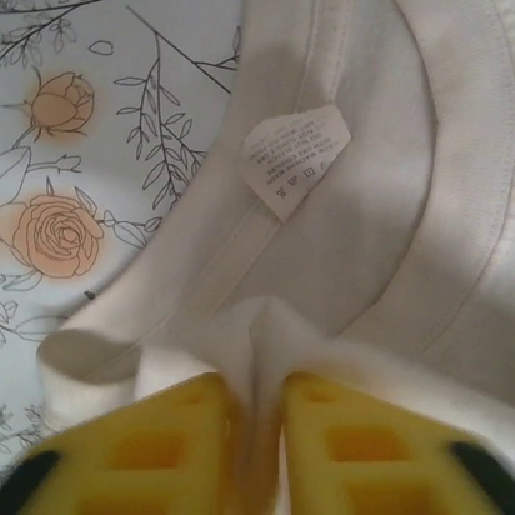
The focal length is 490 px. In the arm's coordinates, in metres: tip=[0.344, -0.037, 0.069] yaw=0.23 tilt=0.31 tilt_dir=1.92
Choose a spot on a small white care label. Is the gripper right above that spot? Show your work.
Small white care label: at (294, 156)
Where the gripper would land: (254, 393)
Error right in the image ≈ 0.010 m
Error up in the image ≈ 0.044 m
Image right, in the arm's axes = (cos(yaw), sin(yaw)) = (cos(0.23), sin(0.23)) = (0.974, 0.228)
Image up, in the arm's axes = (-sin(yaw), cos(yaw)) = (-0.228, 0.974)
Move = error right × image right + error up × image up = 0.010 × (0.974, 0.228) + 0.044 × (-0.228, 0.974) = (0.000, 0.045) m
New position = tip + move = (0.344, -0.037) + (0.000, 0.045) = (0.344, 0.008) m
Length of the move = √(0.000² + 0.045²) = 0.045 m
Lined up (within 0.02 m)? 0.045 ≥ 0.02, so no
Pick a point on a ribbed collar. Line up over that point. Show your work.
Ribbed collar: at (466, 103)
Where the gripper would land: (254, 393)
Error right in the image ≈ 0.055 m
Error up in the image ≈ 0.058 m
Image right, in the arm's axes = (cos(yaw), sin(yaw)) = (cos(0.23), sin(0.23)) = (0.974, 0.228)
Image up, in the arm's axes = (-sin(yaw), cos(yaw)) = (-0.228, 0.974)
Move = error right × image right + error up × image up = 0.055 × (0.974, 0.228) + 0.058 × (-0.228, 0.974) = (0.040, 0.069) m
New position = tip + move = (0.344, -0.037) + (0.040, 0.069) = (0.384, 0.032) m
Length of the move = √(0.040² + 0.069²) = 0.080 m
Lined up to begin with (within 0.02 m)? 0.080 ≥ 0.02, so no
